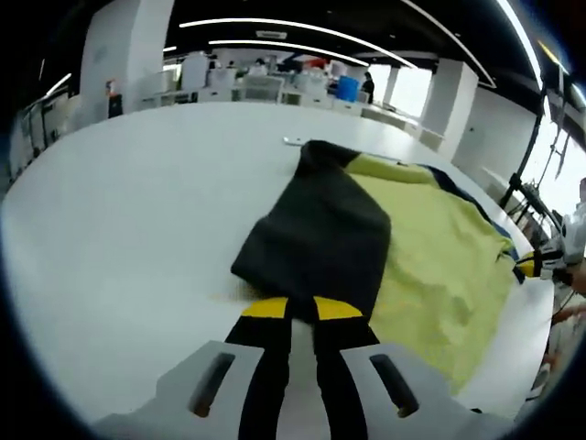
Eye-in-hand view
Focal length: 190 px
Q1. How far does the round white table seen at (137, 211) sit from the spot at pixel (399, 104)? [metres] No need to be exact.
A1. Close to 6.25 metres.

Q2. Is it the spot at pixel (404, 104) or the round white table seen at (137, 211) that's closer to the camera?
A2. The round white table seen at (137, 211) is closest.

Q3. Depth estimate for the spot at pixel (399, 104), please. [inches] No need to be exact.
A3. Its depth is about 178 inches.

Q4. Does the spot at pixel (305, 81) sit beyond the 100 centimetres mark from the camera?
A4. Yes

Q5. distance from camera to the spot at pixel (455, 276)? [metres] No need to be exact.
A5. Estimated at 0.16 metres.

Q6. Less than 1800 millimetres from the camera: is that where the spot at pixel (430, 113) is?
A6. No

